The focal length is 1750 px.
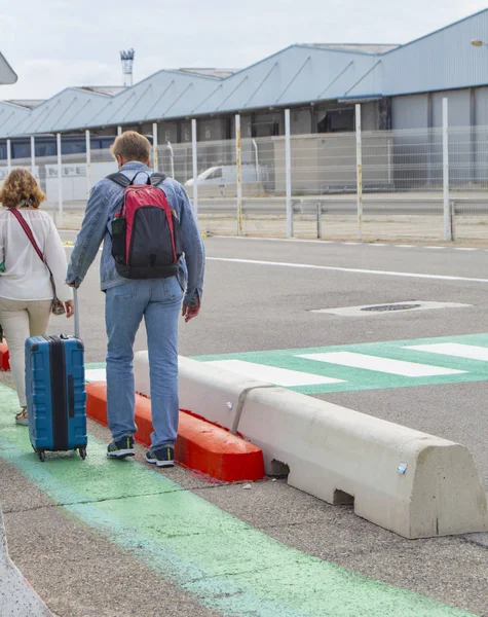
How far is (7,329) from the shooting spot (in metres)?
11.3

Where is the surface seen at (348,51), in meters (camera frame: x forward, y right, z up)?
(79.38, 4.75, 11.61)

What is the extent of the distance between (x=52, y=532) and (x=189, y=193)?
4050 cm

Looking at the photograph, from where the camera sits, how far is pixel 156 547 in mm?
7409

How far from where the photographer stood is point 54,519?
8.09m

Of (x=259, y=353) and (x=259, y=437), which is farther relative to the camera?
(x=259, y=353)

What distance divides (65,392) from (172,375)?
638 millimetres

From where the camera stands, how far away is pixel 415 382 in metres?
13.3

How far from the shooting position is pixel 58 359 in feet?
32.1

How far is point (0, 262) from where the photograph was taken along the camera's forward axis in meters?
11.1

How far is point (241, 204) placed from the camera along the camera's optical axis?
45.1m

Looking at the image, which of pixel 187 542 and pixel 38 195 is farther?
pixel 38 195

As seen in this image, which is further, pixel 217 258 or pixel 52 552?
pixel 217 258

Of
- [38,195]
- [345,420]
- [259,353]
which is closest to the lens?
[345,420]

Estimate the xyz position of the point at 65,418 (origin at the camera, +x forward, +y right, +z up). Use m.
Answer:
(9.76, -1.00, -0.61)

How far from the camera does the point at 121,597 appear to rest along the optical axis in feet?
21.4

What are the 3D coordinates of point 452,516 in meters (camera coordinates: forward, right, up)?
(7.62, 0.91, -0.90)

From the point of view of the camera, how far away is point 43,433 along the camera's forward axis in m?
9.76

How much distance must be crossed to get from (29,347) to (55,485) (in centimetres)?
111

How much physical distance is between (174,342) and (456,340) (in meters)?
7.22

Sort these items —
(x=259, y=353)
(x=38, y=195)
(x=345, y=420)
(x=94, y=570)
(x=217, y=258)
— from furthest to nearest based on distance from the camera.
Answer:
(x=217, y=258), (x=259, y=353), (x=38, y=195), (x=345, y=420), (x=94, y=570)

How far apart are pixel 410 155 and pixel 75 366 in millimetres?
27599

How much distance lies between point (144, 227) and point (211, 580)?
9.20ft
